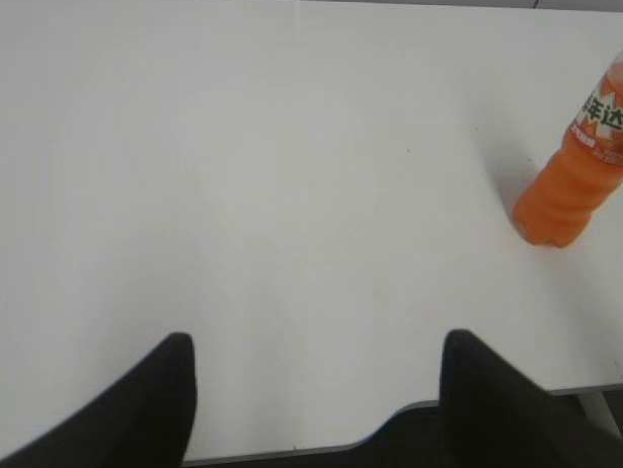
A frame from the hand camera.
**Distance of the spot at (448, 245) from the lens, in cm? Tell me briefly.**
41.9cm, roughly.

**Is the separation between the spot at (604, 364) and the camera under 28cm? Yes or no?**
No.

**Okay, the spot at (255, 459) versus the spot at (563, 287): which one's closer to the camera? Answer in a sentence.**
That's the spot at (255, 459).

